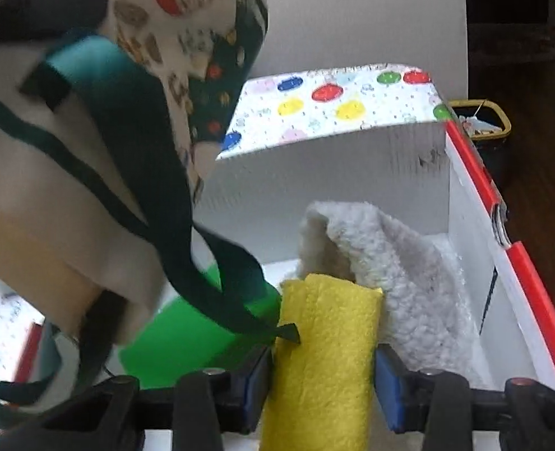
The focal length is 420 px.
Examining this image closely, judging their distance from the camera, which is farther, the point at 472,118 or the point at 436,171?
the point at 472,118

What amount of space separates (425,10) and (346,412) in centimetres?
128.7

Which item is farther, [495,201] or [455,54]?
[455,54]

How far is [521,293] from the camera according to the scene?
16.0cm

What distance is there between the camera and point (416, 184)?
0.939 ft

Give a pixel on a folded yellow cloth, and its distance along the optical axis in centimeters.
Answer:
(327, 367), 12.0 centimeters

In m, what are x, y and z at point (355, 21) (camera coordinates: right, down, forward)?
(0.221, -0.626, 1.149)

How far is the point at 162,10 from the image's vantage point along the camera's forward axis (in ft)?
0.400

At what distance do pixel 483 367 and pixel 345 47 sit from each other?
1.184 meters

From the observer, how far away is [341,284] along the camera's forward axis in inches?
5.33

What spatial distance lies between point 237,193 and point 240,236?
42 mm

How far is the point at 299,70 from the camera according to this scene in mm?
1281

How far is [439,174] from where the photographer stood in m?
0.279

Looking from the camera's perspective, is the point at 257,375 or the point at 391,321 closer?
the point at 257,375

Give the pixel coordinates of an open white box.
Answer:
(467, 233)

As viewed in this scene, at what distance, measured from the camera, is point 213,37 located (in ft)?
0.467

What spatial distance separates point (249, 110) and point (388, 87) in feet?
0.620

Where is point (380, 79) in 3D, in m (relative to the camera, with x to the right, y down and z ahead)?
(0.137, -0.203, 0.539)

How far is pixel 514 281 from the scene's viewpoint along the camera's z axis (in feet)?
0.548
